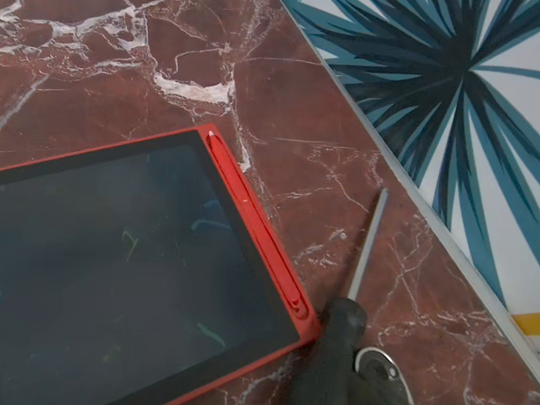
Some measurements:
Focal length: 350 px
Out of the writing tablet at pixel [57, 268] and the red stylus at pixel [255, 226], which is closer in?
writing tablet
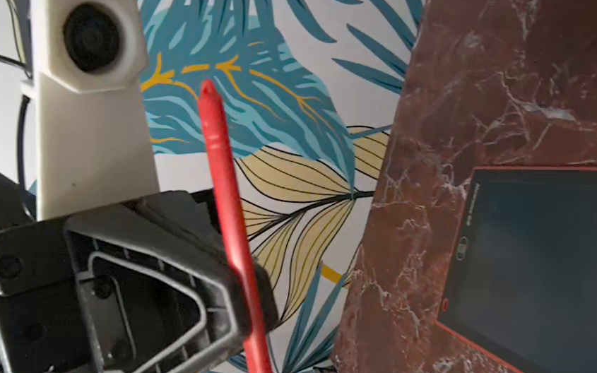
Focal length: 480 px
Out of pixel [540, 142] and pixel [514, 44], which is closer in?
pixel [540, 142]
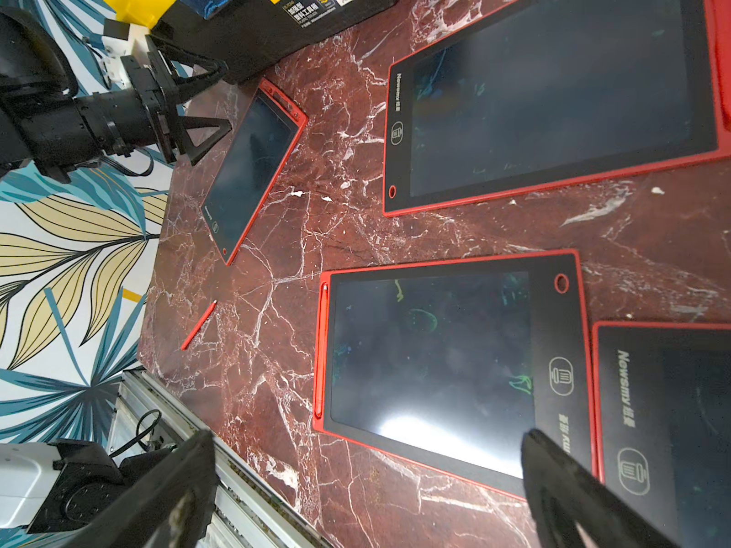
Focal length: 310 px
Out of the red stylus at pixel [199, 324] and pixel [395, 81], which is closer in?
pixel [395, 81]
